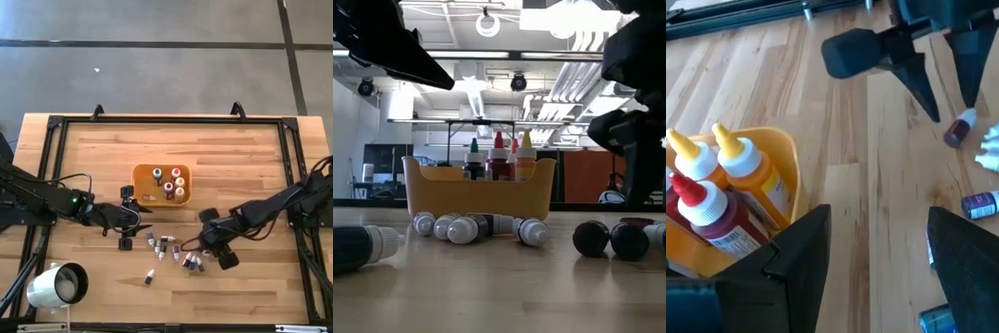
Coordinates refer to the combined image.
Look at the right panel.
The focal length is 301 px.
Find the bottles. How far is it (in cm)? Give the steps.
Pixel: (991, 202)
Endpoints: (990, 191), (996, 213)
Size in pixels = sqrt((996 - 990)**2 + (213 - 191)**2) = 23 px
Physical size ~ 1.8 cm
Depth = focal length * physical size / size in pixels = 301 * 1.8 / 23 = 23.6 cm
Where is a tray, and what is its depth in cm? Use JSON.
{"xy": [786, 157], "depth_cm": 25.1}
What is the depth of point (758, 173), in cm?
22.2
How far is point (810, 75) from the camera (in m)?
0.425
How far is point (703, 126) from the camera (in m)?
0.401
